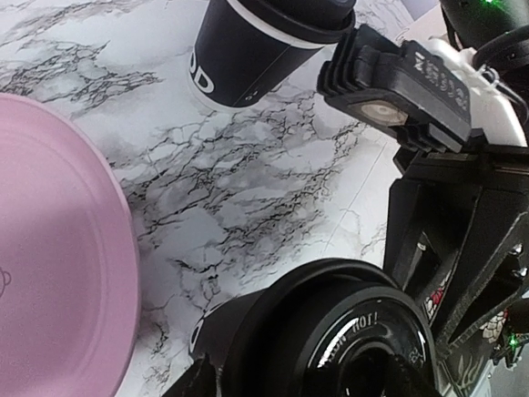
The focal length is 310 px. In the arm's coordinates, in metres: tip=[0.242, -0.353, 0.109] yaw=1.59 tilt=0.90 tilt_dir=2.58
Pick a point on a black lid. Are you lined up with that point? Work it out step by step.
Black lid: pixel (314, 15)
Where the gripper would land if lowered straight down: (299, 373)
Error right in the image ≈ 0.006 m
Error up in the image ≈ 0.157 m
Image right, in the arm's axes = (cos(yaw), sin(yaw)) = (cos(1.59), sin(1.59)) = (-0.019, 1.000)
Image up, in the arm's axes = (-sin(yaw), cos(yaw)) = (-1.000, -0.019)
Move = error right × image right + error up × image up = 0.006 × (-0.019, 1.000) + 0.157 × (-1.000, -0.019) = (-0.157, 0.003) m
Target = tip + move = (0.242, -0.353) + (-0.157, 0.003) = (0.085, -0.350) m
Distance to move = √((-0.157)² + 0.003²) = 0.157 m
Lined up (within 0.02 m)? 0.157 ≥ 0.02, so no
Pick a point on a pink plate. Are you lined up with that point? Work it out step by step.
Pink plate: pixel (69, 287)
Where the gripper would land if lowered straight down: (299, 373)
Error right in the image ≈ -0.084 m
Error up in the image ≈ 0.026 m
Image right, in the arm's axes = (cos(yaw), sin(yaw)) = (cos(1.59), sin(1.59)) = (-0.019, 1.000)
Image up, in the arm's axes = (-sin(yaw), cos(yaw)) = (-1.000, -0.019)
Move = error right × image right + error up × image up = -0.084 × (-0.019, 1.000) + 0.026 × (-1.000, -0.019) = (-0.024, -0.084) m
Target = tip + move = (0.242, -0.353) + (-0.024, -0.084) = (0.218, -0.437) m
Distance to move = √((-0.024)² + (-0.084)²) = 0.087 m
Lined up (within 0.02 m)? 0.087 ≥ 0.02, so no
